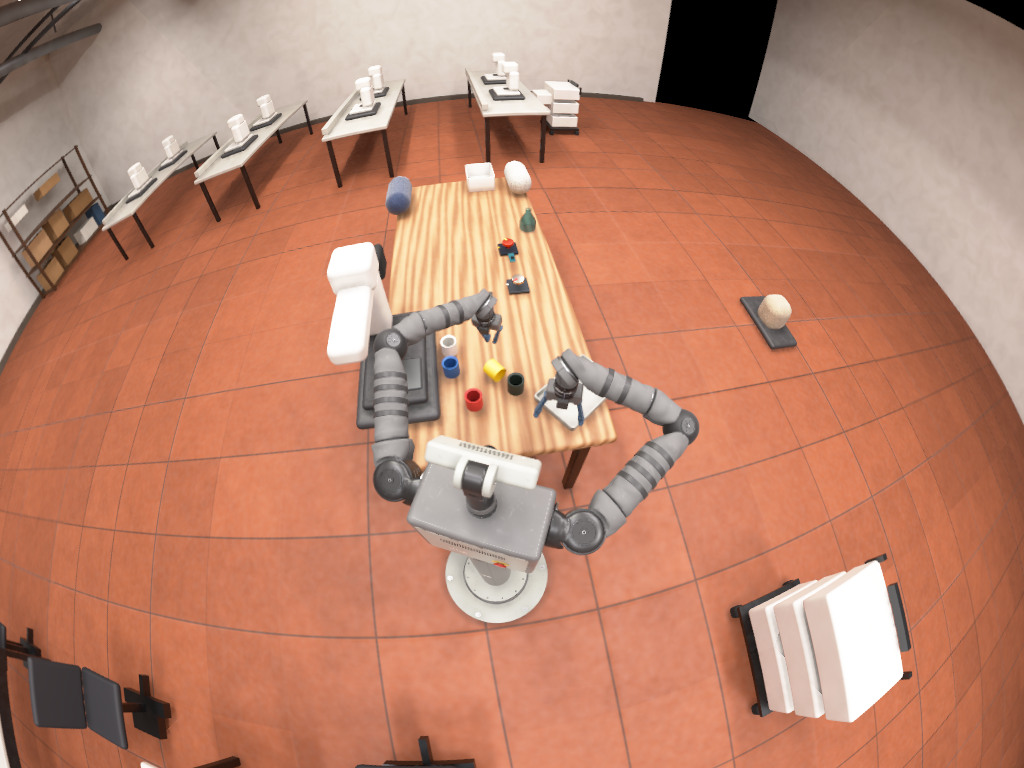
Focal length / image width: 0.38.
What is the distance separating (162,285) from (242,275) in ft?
5.110

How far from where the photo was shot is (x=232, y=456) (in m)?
2.235

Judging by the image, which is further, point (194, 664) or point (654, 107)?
point (654, 107)

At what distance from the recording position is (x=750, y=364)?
2.728 metres

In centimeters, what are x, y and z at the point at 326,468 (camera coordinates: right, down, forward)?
(-117.4, 53.5, 222.9)

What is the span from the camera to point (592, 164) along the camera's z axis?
4661 mm

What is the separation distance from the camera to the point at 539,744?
136.2 cm

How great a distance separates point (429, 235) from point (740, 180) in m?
5.379

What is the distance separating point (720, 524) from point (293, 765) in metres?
2.926

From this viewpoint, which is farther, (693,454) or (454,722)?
(693,454)

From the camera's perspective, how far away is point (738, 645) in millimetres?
1598

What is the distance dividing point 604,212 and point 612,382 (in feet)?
11.763

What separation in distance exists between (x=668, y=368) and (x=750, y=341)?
3.066 ft

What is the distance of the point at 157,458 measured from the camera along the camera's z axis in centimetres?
216.9

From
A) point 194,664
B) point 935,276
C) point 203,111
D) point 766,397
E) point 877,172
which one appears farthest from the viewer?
point 203,111

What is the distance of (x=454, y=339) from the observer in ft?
5.598

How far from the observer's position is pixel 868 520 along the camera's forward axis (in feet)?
6.313

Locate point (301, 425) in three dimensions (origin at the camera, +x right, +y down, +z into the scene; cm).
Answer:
(-144.9, 28.6, 239.6)

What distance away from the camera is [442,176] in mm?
4385

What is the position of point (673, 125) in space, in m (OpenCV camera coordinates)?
(3.291, -5.267, 6.221)

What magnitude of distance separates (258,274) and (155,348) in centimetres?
141.3

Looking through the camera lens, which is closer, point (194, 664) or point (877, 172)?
point (194, 664)

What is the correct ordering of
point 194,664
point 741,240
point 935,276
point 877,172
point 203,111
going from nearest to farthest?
point 194,664 → point 741,240 → point 935,276 → point 877,172 → point 203,111
